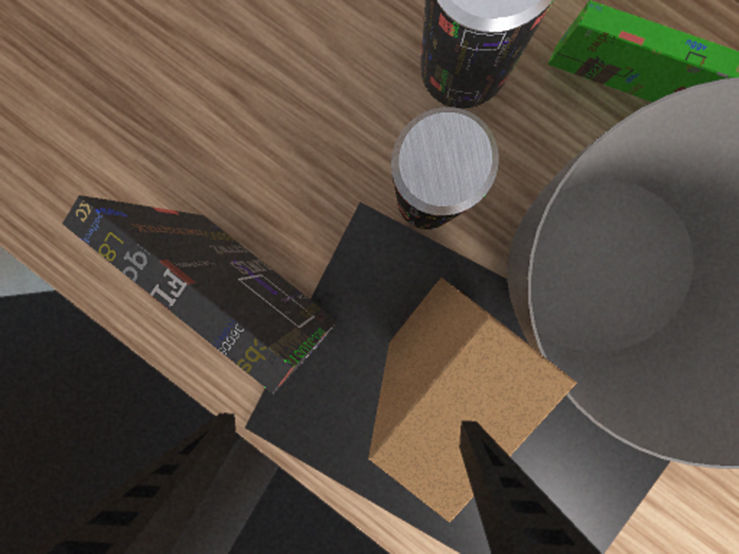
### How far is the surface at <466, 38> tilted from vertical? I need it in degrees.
0

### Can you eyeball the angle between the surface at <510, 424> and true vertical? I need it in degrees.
90

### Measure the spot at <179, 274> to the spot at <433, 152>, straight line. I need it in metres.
0.157

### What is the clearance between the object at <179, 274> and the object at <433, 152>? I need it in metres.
0.111

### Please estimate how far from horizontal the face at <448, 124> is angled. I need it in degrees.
0

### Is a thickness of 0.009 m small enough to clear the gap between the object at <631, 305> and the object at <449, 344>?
no

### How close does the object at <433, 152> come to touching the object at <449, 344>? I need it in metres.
0.043

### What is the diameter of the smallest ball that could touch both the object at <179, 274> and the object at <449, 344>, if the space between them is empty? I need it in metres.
0.052

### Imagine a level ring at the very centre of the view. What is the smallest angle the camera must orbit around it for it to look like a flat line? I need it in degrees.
82

